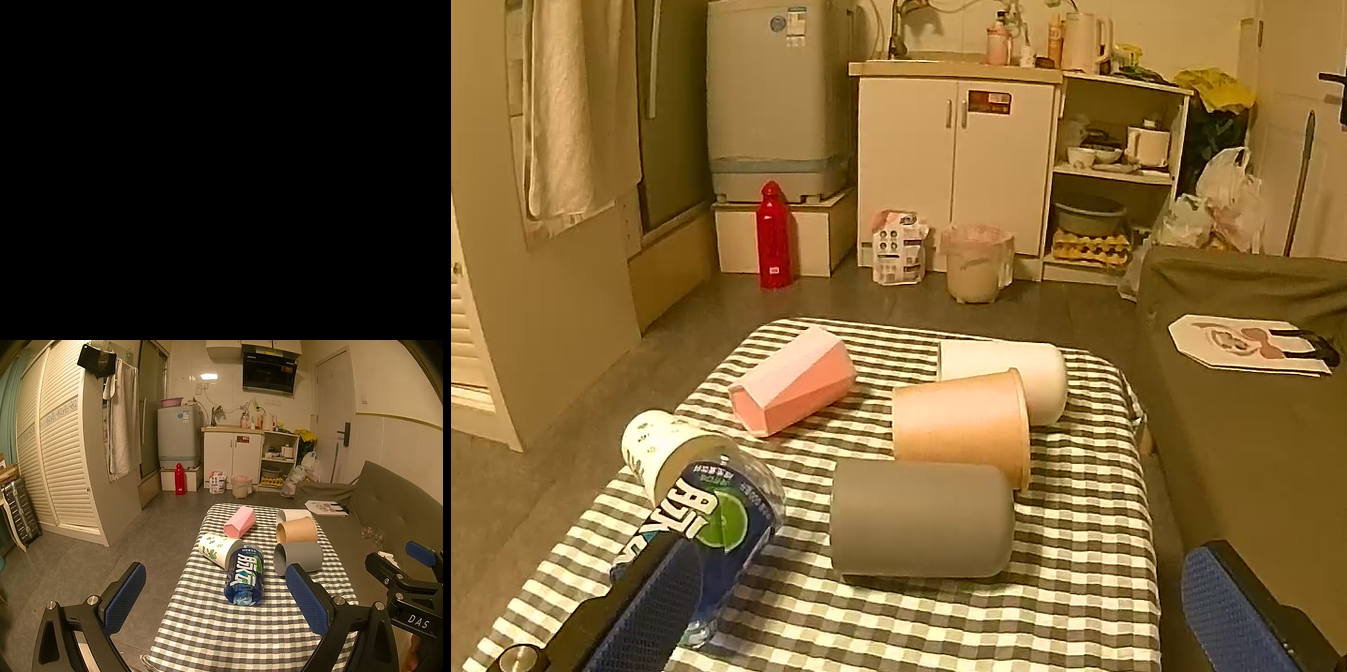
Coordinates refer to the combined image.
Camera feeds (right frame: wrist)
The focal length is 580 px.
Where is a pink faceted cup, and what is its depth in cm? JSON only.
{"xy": [797, 379], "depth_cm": 45.0}
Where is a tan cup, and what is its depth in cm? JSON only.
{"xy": [964, 415], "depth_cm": 37.5}
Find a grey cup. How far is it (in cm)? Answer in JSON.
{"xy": [920, 519], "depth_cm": 30.9}
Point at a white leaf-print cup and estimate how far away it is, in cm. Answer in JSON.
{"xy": [660, 450], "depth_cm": 33.3}
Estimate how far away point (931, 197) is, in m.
2.07
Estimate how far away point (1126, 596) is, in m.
0.33
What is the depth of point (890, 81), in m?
1.87
